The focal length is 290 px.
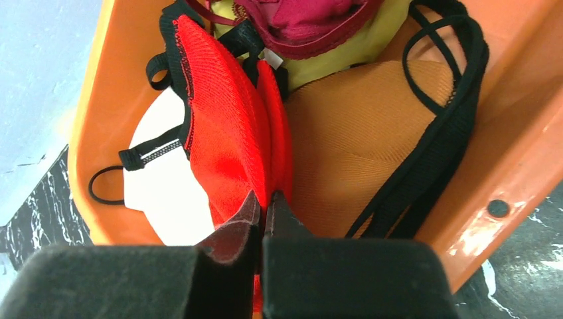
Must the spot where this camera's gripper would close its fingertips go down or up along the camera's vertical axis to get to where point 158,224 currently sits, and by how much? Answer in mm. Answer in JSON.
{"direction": "down", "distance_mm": 34}

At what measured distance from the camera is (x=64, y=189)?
50.8 centimetres

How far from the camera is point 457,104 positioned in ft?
0.453

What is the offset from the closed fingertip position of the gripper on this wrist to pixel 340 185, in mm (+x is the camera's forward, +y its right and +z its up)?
(38, 46, 2)

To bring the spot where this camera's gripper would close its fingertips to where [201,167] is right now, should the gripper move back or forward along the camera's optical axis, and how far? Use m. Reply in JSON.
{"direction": "forward", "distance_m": 0.039}

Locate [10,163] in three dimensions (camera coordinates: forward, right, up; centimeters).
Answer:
(51.8, -49.3, -0.1)

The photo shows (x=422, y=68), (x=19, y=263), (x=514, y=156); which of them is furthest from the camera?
(x=19, y=263)

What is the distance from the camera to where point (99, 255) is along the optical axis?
32 millimetres

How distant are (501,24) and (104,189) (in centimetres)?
32.4

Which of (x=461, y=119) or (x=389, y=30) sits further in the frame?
(x=389, y=30)

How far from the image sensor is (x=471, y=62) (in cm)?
14.2

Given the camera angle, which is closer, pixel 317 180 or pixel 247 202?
pixel 247 202

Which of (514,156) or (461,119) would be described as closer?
(514,156)

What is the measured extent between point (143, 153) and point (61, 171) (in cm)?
39.1

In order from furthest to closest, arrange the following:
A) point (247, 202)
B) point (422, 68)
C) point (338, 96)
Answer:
point (338, 96), point (422, 68), point (247, 202)

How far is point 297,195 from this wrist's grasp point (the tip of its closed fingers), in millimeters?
60

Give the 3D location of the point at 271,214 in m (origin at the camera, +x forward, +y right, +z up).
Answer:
(0.105, -0.004, -0.019)

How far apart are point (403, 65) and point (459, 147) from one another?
0.059 meters

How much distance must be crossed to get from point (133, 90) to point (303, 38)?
183 millimetres

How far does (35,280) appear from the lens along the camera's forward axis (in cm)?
3.1

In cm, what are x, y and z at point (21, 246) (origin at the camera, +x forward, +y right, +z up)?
(62.6, -57.3, -18.5)

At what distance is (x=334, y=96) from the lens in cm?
19.9

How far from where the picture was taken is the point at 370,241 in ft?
0.111

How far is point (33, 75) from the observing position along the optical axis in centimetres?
37.6

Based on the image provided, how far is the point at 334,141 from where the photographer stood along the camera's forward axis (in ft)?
0.645

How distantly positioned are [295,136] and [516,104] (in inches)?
5.23

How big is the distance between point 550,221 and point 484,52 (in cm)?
10.9
